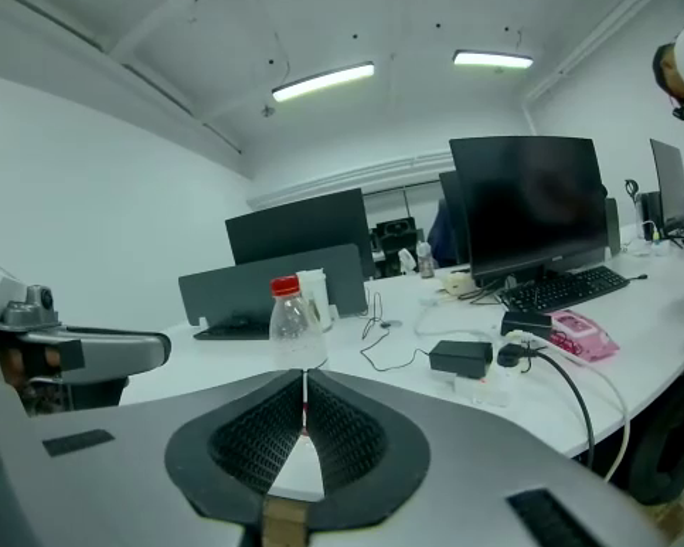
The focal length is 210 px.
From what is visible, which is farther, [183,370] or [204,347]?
[204,347]

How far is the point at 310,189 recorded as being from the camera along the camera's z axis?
10.236 ft

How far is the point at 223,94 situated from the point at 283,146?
1.24 m

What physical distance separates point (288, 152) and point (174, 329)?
3156 mm

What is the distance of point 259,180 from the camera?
10.454 ft

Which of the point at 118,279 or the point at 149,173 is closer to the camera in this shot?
the point at 118,279

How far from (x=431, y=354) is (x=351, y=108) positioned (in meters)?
3.74

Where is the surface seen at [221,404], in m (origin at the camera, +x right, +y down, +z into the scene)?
(-0.041, 0.047, 0.063)

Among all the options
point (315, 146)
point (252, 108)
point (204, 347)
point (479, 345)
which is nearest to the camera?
point (479, 345)

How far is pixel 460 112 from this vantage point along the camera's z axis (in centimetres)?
279.3

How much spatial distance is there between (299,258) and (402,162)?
2.98 metres

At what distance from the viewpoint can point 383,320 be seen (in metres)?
0.67

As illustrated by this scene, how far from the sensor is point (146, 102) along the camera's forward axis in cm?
129.0

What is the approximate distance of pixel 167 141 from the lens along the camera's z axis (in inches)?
63.28

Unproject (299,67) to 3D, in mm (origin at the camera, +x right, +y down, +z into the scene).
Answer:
(-452, -2603, 2010)

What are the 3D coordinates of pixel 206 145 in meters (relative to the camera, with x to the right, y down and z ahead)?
(-1.789, -1.733, 2.248)

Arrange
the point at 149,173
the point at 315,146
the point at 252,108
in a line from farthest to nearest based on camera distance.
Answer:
the point at 315,146, the point at 252,108, the point at 149,173

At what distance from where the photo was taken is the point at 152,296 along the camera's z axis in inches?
52.36

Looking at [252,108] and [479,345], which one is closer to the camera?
[479,345]

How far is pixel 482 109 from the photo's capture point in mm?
2733

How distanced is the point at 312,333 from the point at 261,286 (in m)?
0.58

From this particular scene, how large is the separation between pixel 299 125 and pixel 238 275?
129.49 inches

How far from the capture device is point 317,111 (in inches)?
111.25
